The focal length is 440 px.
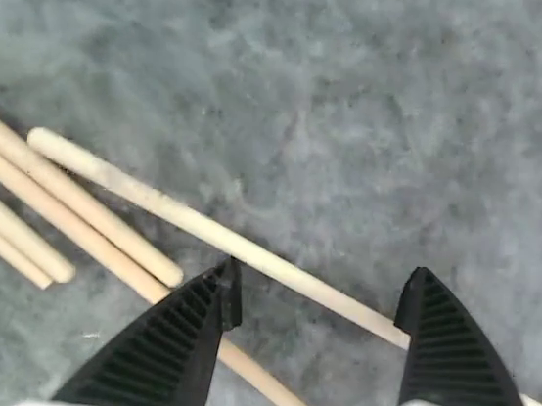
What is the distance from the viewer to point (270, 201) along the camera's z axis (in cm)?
13.9

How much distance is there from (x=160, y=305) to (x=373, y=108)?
83mm

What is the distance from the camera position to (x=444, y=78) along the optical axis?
136 mm

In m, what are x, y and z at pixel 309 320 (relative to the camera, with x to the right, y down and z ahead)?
(0.013, 0.040, 0.152)

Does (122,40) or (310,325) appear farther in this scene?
(310,325)

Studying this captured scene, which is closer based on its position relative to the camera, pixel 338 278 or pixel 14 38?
pixel 14 38

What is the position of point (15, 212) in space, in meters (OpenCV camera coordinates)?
(-0.075, 0.003, 0.128)

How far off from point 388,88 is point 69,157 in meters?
0.094

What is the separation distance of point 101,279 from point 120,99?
0.182 ft

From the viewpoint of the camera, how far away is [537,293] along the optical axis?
0.161 m

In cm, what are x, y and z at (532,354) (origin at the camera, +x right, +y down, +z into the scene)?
(9.6, 5.6, 16.7)

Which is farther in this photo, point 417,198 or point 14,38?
point 417,198

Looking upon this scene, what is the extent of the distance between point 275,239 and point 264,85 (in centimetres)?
4.8

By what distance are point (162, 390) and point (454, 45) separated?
121mm

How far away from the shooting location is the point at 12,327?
13.7 centimetres

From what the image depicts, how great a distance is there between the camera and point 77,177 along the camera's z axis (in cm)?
12.7

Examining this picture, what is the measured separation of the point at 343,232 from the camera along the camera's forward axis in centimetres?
14.5

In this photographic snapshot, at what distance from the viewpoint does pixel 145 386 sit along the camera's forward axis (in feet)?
0.282

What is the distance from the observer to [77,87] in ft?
0.398

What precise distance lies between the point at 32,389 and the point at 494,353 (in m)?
0.136

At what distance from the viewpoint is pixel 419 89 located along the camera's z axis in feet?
0.445
